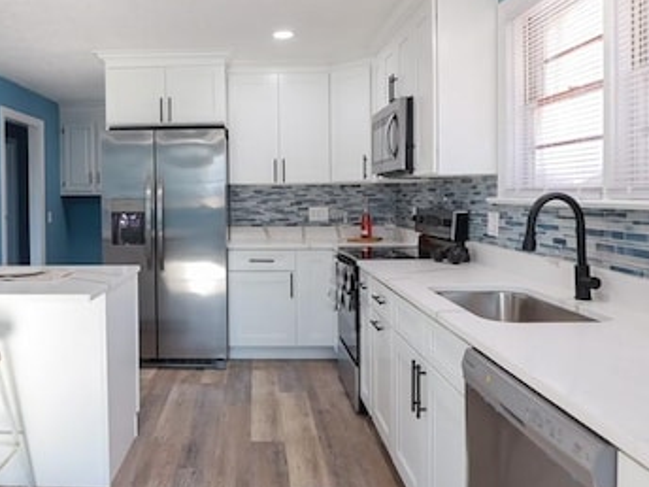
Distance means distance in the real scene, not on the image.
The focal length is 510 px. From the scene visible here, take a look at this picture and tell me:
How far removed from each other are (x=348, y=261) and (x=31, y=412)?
74.5 inches

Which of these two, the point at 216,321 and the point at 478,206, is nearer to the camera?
the point at 478,206

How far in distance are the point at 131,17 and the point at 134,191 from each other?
1.31 metres

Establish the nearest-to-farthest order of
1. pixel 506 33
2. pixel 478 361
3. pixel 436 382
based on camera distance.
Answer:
1. pixel 478 361
2. pixel 436 382
3. pixel 506 33

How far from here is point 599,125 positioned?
2069 mm

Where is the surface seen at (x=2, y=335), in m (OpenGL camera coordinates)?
(-1.42, -0.41, -2.07)

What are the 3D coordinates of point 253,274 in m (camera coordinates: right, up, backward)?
(-0.56, -0.23, -3.91)

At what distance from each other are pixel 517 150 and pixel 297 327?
6.86ft

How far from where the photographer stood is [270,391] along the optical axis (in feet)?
11.2

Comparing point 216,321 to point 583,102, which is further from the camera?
point 216,321

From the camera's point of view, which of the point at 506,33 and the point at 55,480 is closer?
the point at 55,480

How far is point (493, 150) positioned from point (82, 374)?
2201mm

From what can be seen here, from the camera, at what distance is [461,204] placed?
3196 millimetres

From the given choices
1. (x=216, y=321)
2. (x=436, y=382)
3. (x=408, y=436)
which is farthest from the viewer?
(x=216, y=321)

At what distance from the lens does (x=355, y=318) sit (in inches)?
121

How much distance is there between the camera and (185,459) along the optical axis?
8.10ft

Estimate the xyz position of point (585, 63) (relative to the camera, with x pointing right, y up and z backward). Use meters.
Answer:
(0.96, 0.69, -2.12)

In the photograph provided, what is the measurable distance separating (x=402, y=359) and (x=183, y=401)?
161 centimetres

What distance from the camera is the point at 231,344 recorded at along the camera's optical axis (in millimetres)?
3939

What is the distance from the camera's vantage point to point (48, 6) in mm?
2517

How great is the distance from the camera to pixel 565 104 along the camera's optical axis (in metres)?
2.26

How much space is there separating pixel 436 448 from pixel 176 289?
2.41 meters

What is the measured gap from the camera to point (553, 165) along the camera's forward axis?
2.36 metres
